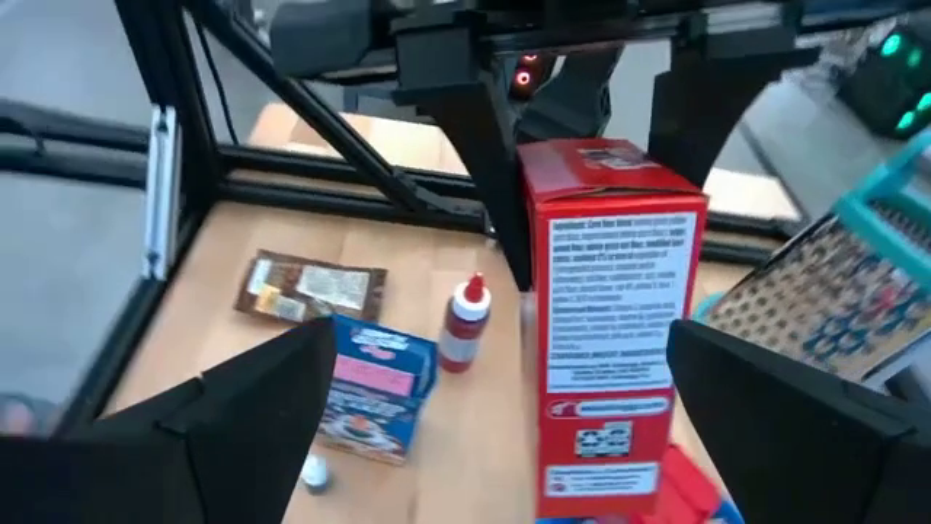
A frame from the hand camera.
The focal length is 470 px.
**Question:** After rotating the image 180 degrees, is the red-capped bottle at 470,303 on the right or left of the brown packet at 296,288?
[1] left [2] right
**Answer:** [1] left

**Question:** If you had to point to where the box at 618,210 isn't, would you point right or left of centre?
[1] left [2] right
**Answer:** [1] left

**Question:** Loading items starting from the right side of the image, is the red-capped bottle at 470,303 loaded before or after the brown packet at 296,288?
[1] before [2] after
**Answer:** [1] before

